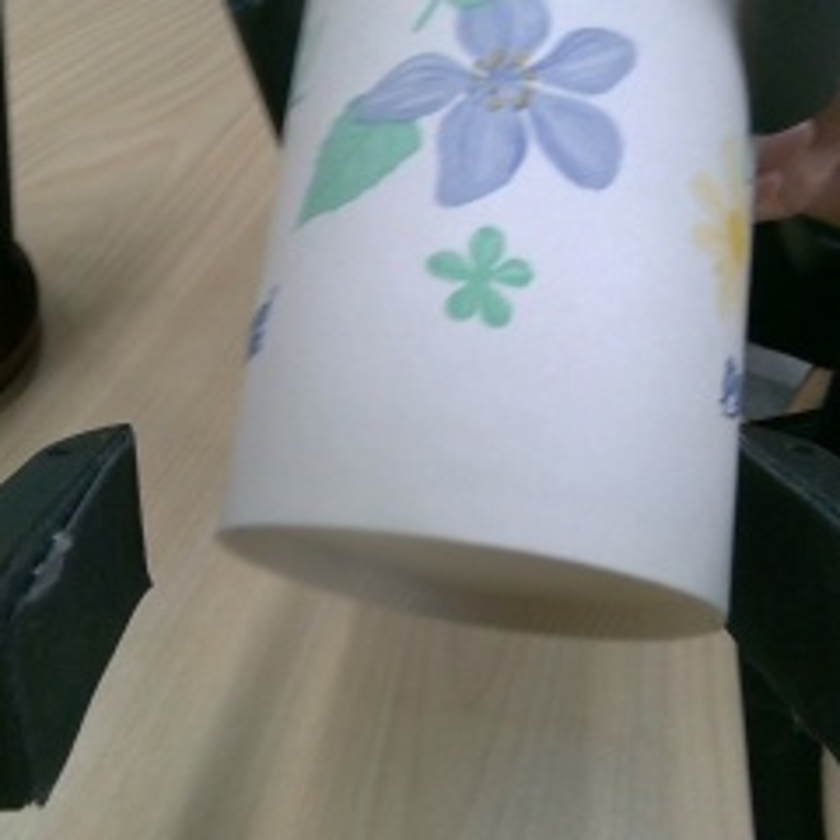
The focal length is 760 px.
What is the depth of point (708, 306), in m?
0.07
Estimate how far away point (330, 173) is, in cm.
7.6
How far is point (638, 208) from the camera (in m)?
0.07
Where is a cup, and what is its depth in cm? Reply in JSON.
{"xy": [484, 481], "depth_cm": 6.4}
